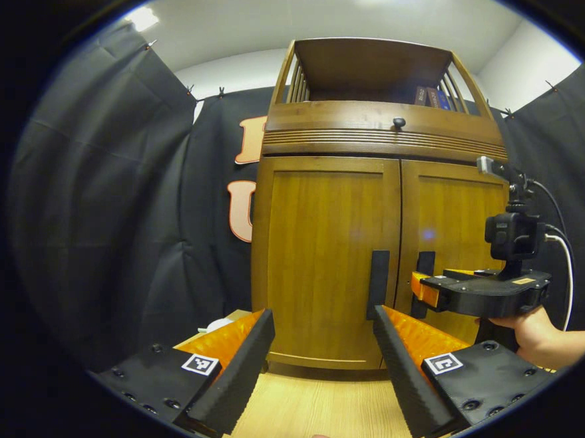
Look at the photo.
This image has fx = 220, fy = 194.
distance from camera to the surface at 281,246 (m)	0.401
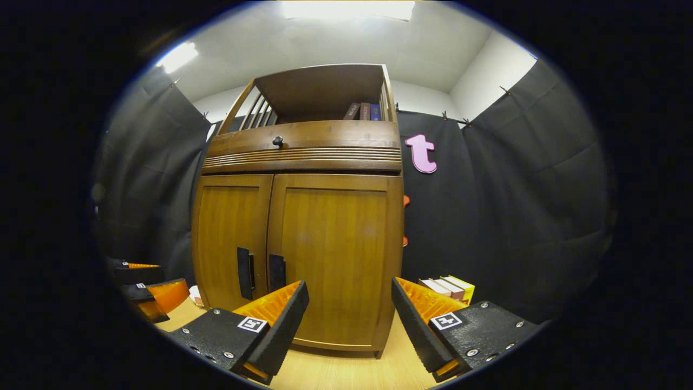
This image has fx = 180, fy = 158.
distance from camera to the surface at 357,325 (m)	0.295
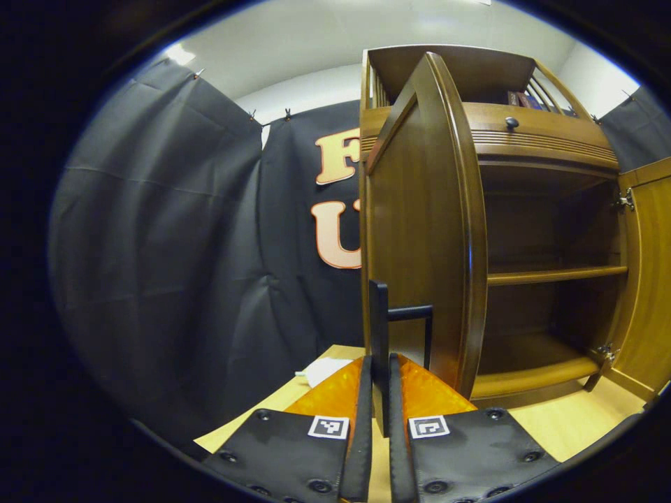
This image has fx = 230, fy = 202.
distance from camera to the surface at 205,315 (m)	0.733
